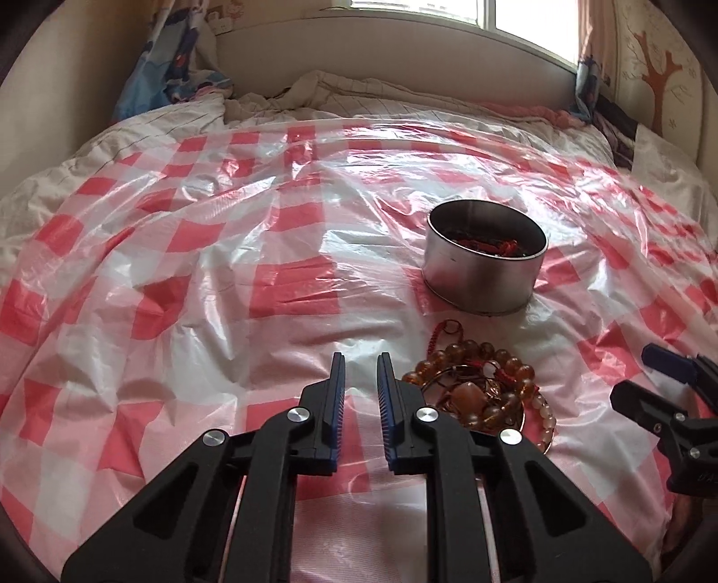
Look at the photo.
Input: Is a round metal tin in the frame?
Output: yes
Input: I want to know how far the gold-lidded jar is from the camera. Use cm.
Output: no gold-lidded jar visible
